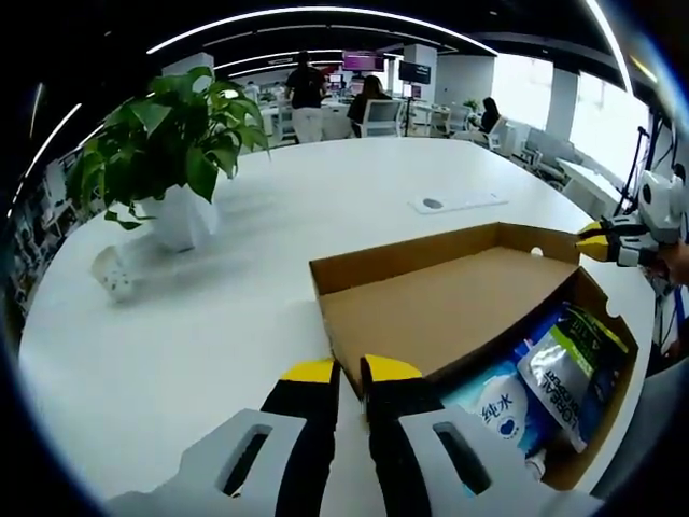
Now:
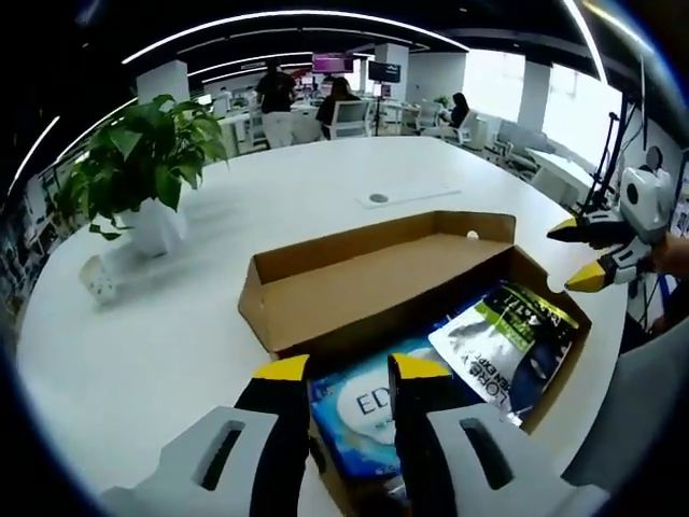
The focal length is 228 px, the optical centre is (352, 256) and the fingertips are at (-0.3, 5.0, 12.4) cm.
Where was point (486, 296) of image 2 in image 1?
[556, 320]
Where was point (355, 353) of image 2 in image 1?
[443, 382]
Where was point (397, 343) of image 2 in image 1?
[484, 370]
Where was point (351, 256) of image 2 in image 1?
[416, 268]
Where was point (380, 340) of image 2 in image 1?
[468, 368]
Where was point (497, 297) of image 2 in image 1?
[566, 321]
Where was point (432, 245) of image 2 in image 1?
[493, 259]
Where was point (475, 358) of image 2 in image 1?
[555, 386]
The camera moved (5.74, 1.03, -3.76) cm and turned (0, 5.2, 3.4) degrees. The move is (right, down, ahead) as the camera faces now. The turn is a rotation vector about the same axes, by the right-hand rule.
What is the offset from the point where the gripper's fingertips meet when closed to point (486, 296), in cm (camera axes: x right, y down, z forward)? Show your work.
Same point in image 1: (556, 320)
Lens distortion: too large to triangulate
Estimated depth ≈ 21.6 cm
Right of the camera ≈ 14.6 cm
Down from the camera ≈ 4.4 cm
Offset = (right, down, depth) − fingertips = (14.6, 4.4, 21.6) − (-0.3, 5.0, 12.4) = (14.9, -0.6, 9.2) cm
Would closing now pinch that exact spot? no
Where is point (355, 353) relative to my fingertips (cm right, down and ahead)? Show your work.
Same point in image 1: (443, 382)
Lens distortion: too large to triangulate
Estimated depth ≈ 19.0 cm
Right of the camera ≈ 0.3 cm
Down from the camera ≈ 8.6 cm
Offset = (right, down, depth) − fingertips = (0.3, 8.6, 19.0) − (-0.3, 5.0, 12.4) = (0.6, 3.6, 6.6) cm
Would closing now pinch that exact spot? no
